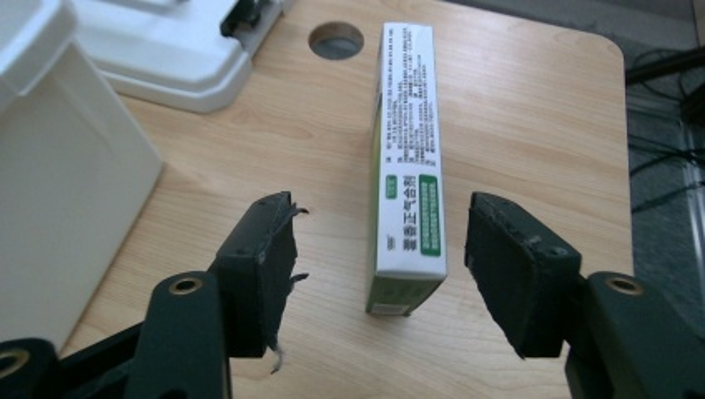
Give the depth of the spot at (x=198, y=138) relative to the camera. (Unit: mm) 270
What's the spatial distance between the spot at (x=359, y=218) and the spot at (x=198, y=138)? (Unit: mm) 136
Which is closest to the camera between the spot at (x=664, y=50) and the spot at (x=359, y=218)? spot at (x=359, y=218)
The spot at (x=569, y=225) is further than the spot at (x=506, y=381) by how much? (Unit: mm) 44
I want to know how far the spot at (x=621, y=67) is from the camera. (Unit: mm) 315
